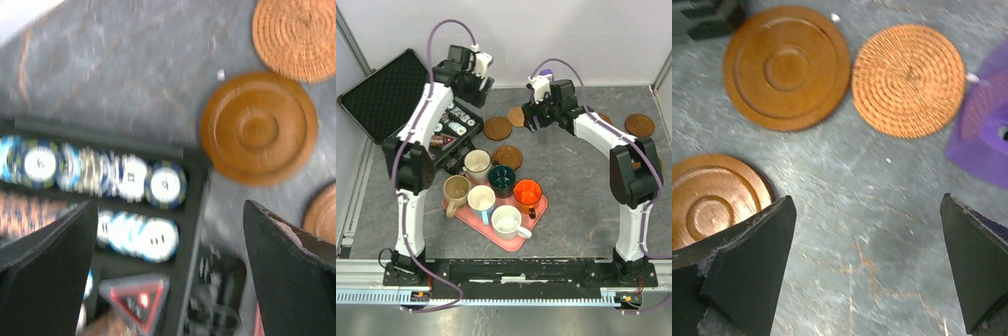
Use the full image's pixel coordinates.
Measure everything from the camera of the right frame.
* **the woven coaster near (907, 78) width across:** 9.7 centimetres
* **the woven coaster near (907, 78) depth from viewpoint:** 25.6 centimetres
